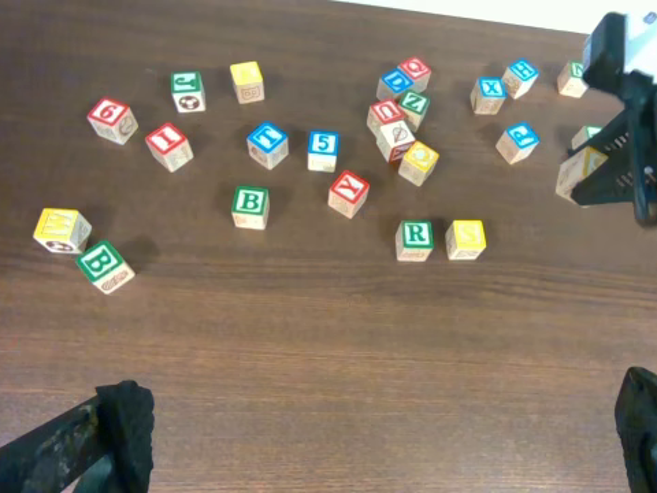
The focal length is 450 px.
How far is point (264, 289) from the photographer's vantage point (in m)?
0.429

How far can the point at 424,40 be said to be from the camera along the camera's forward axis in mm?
585

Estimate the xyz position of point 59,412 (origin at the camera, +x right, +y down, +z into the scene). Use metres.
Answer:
(-0.216, 0.134, 0.378)

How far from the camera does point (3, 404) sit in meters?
0.379

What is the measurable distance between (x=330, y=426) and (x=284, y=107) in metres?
0.350

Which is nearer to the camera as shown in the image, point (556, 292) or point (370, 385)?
point (370, 385)

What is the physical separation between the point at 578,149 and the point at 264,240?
0.293 m

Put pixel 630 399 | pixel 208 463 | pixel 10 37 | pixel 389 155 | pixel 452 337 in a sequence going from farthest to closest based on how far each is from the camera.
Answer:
pixel 10 37 → pixel 389 155 → pixel 452 337 → pixel 208 463 → pixel 630 399

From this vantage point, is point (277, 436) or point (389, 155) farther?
point (389, 155)

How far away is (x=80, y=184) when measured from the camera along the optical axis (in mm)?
467

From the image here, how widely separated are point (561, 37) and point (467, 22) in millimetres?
142

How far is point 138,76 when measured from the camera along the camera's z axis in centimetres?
53.1

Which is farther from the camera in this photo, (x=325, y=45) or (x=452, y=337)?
(x=325, y=45)

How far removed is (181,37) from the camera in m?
0.561

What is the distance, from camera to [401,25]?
0.595 metres

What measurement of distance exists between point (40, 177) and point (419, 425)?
43.8 cm

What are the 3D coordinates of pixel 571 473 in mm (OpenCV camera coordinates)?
(214, 200, 368)

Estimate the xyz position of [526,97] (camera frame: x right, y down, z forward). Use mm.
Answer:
(257, -193, 553)

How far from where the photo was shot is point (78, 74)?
52.7 centimetres

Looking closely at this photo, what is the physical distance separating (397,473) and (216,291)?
0.227 metres

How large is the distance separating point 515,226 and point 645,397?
16.59 inches

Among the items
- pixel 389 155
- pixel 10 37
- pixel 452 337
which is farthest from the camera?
pixel 10 37

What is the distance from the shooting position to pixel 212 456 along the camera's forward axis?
1.205ft
